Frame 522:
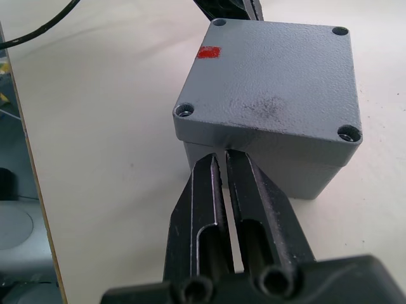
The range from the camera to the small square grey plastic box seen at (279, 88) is 10.2 centimetres.
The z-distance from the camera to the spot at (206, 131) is 9.9 centimetres.
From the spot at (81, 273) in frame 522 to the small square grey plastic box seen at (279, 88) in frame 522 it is 12.0 centimetres.
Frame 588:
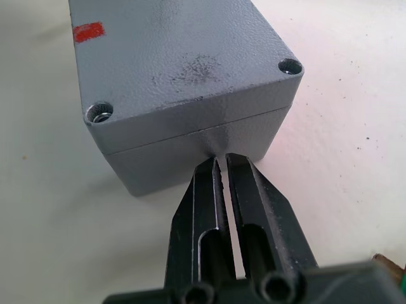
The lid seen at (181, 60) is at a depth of 7.7 centimetres.
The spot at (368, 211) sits 11.1 centimetres from the camera.
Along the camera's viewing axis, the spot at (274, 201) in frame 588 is 7.2 centimetres out.
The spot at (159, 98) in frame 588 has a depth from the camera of 6.9 centimetres.
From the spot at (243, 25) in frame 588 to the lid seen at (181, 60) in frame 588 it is 2.8 centimetres.
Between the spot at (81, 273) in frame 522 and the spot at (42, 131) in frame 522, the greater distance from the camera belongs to the spot at (42, 131) in frame 522.
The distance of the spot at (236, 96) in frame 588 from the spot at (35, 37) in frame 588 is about 14.1 centimetres.
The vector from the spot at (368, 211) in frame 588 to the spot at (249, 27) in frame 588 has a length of 9.5 centimetres.
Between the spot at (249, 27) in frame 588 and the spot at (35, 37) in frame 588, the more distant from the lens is the spot at (35, 37) in frame 588.
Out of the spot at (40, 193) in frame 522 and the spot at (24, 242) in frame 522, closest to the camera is the spot at (40, 193) in frame 522.
